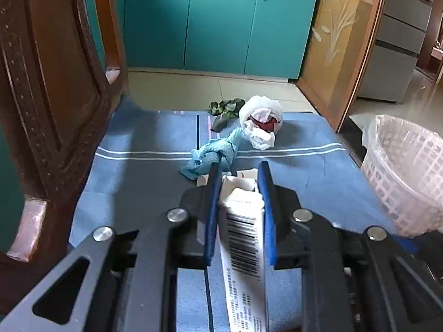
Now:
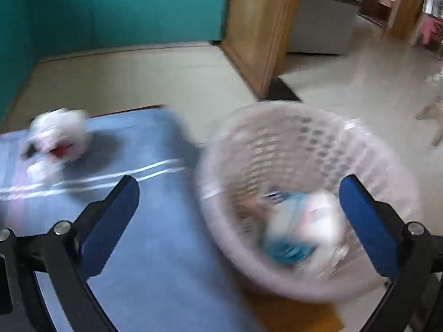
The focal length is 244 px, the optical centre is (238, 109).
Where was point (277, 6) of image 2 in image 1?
[359, 53]
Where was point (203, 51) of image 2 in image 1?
[282, 87]
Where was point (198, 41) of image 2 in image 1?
[277, 77]
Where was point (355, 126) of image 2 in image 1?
[435, 137]
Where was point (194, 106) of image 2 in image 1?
hidden
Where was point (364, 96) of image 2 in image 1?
hidden
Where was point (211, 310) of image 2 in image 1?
[386, 225]
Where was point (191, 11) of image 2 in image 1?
[276, 49]
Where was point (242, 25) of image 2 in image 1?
[321, 67]
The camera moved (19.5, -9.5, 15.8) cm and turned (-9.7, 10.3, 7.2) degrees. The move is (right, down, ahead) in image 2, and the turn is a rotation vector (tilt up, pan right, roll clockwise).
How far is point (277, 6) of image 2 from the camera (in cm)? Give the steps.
Same point in image 1: (359, 53)
Lens distortion: too large to triangulate
Depth by eye ≈ 97.6 cm
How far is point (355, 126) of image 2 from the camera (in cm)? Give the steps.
Same point in image 1: (435, 137)
Lens distortion: too large to triangulate
Depth by eye ≈ 35.0 cm
